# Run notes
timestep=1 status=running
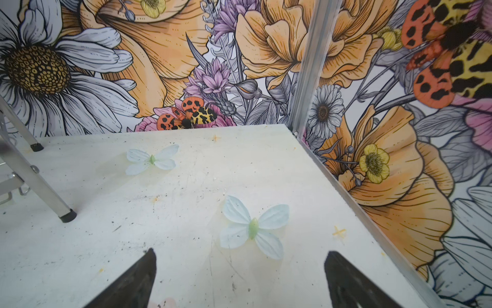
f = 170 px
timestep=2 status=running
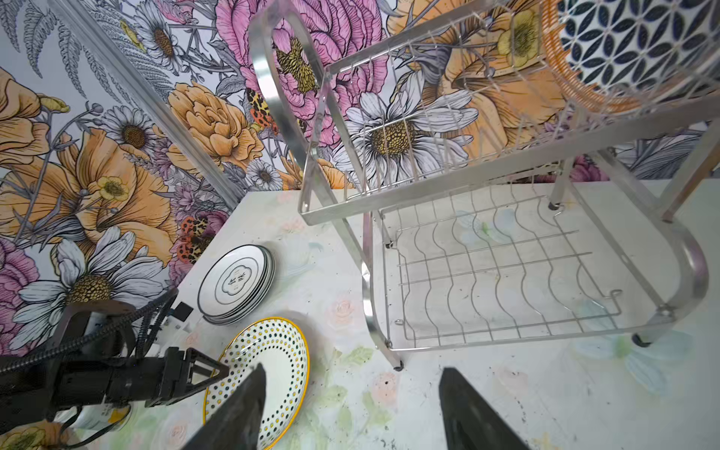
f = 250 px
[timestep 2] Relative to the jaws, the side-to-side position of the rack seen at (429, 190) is 4.5 cm right.
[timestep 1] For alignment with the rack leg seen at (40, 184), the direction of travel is left.
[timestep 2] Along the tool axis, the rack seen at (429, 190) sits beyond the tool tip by 7.8 cm.
